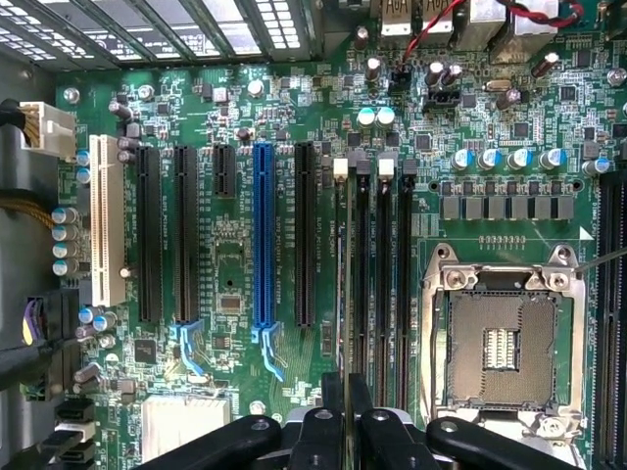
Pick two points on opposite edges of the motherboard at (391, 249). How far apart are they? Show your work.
Physical size ≈ 27.5 cm
Edge pixels: (58, 251), (614, 249)
Apparent size = sqrt((614 - 58)^2 + (251 - 249)^2) = 556 px
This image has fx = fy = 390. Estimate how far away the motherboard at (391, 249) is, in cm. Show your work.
Distance from the camera = focal length * physical size / apparent size = 390 * 27.5 / 556 = 19.3 cm
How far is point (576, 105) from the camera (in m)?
0.18
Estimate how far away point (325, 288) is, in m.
0.20
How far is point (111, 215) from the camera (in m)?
0.20
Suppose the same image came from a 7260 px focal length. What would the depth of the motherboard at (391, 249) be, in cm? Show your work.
Distance from the camera = focal length * physical size / apparent size = 7260 * 27.5 / 556 = 359.1 cm
